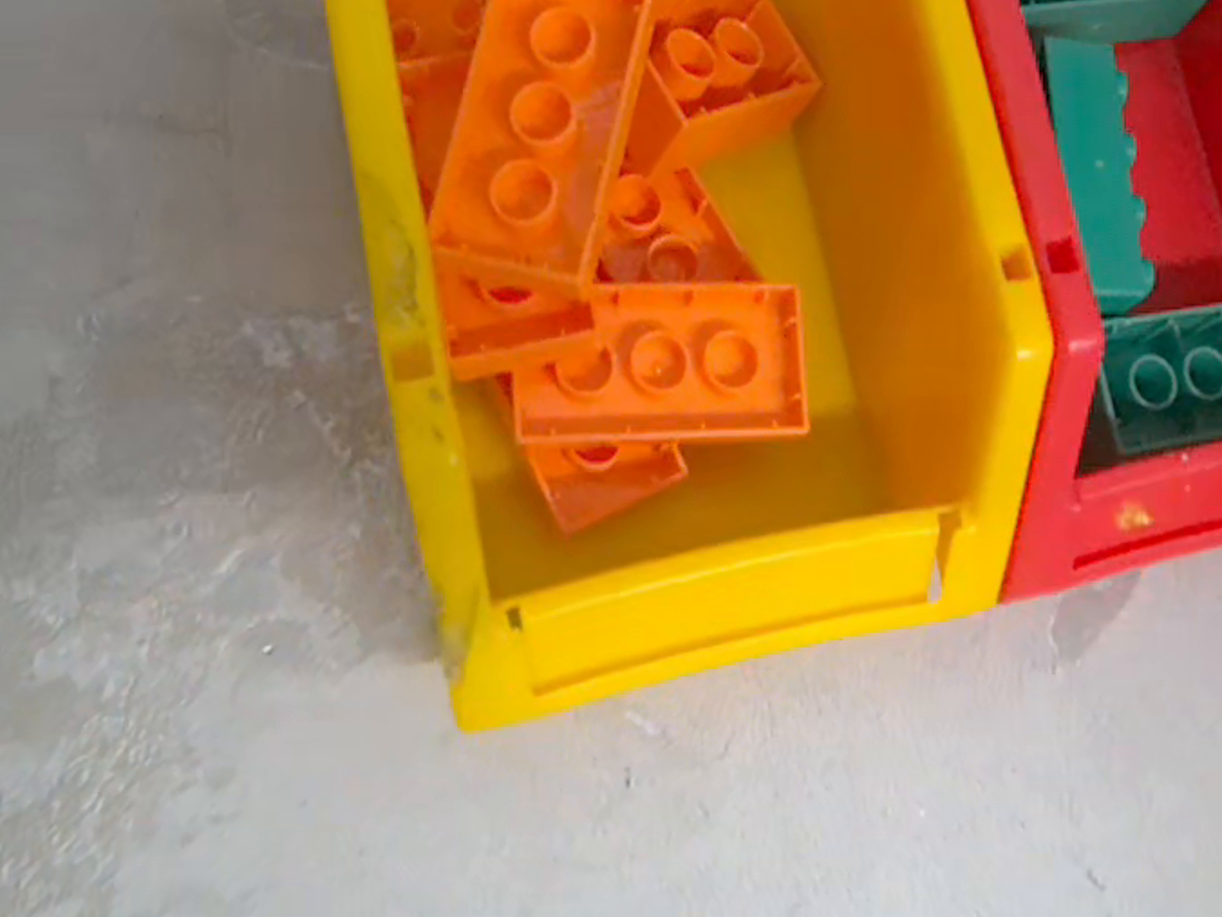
<question>Would sliding the small orange studded plastic brick seen at 689,371 a little leftward in the image bring it nearer to the green brick seen at 1206,371?</question>
<answer>No.</answer>
<question>Shove the small orange studded plastic brick seen at 689,371 away from the green brick seen at 1206,371: does it go right or left in this picture?</question>
<answer>Left.</answer>
